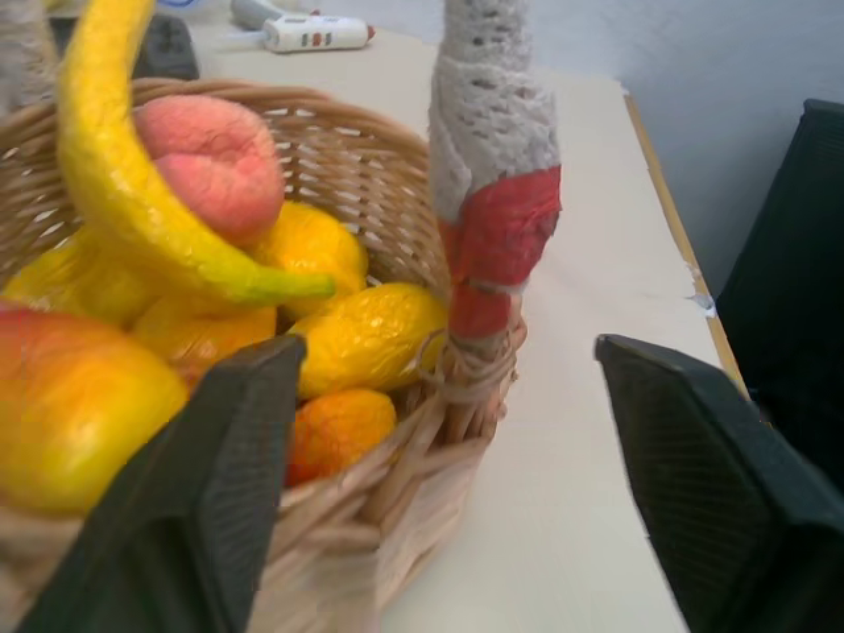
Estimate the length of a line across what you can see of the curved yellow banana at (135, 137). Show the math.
True size ≈ 10.4 cm
Opposite edges: (71, 38), (245, 305)
Size in pixels = sqrt((245 - 71)^2 + (305 - 38)^2) = 319 px
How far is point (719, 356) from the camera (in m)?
0.310
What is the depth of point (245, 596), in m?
0.068
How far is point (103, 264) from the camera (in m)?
0.203
